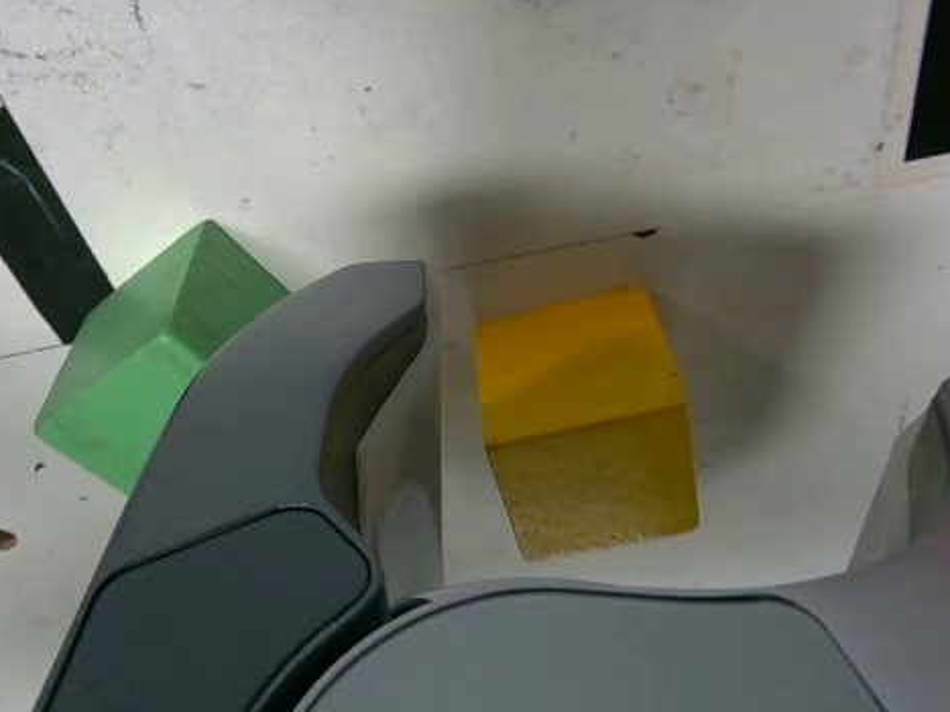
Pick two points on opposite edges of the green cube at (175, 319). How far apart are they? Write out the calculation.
True span ≈ 5.5 cm
Edge pixels: (68, 457), (236, 242)
Span in the image = √((236 − 68)² + (457 − 242)²) = 273 px
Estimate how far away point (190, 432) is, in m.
0.09
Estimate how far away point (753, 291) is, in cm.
18.4
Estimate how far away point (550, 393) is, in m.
0.16
